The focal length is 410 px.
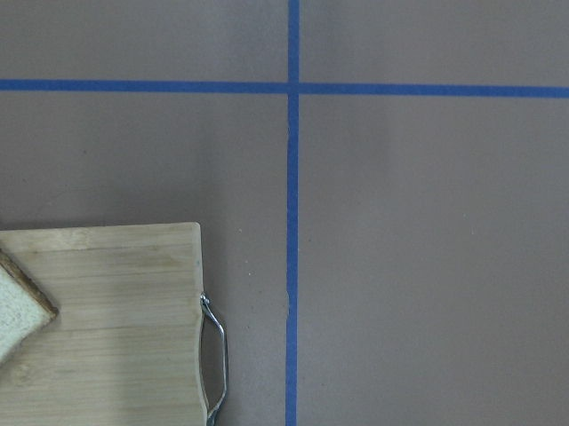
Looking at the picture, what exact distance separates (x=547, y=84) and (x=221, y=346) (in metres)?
0.39

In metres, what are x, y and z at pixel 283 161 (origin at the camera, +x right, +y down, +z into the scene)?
(-0.001, -0.046, 0.379)

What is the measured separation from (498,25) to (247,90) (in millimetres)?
245

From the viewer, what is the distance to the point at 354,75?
1.251 feet

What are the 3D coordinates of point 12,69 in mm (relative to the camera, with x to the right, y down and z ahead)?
(-247, -129, 370)

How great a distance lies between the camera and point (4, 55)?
14.57 inches

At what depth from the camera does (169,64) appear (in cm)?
37.5

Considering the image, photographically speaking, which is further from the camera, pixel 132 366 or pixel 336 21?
pixel 336 21

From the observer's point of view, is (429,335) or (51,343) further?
(429,335)

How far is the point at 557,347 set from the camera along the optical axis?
38.7 cm

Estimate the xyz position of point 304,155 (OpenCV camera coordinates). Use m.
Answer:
(0.018, -0.052, 0.380)

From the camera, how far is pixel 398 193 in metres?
0.38

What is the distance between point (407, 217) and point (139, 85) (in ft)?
0.91

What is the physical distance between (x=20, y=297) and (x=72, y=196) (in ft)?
0.31

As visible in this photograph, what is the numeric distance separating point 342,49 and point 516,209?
0.22 m

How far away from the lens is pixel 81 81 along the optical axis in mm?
373

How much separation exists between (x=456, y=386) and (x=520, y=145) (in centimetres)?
23.5

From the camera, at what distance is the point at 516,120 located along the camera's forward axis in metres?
0.39

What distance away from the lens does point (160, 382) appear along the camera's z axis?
35.5 cm

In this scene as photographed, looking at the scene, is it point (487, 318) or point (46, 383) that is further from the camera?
point (487, 318)

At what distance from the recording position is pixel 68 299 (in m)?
0.35
